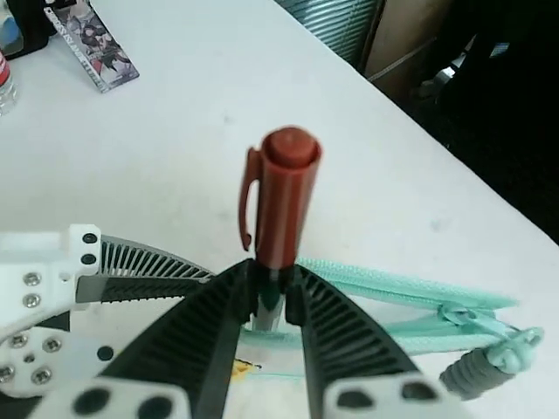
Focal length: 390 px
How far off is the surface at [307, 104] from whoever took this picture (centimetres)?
47.7 cm.
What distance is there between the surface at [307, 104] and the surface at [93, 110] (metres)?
0.238 m.
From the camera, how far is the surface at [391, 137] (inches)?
18.5 in.
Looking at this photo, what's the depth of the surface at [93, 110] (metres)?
0.417 m.
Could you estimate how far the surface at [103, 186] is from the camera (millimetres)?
374 mm.
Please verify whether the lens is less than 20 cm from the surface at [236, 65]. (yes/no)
No.
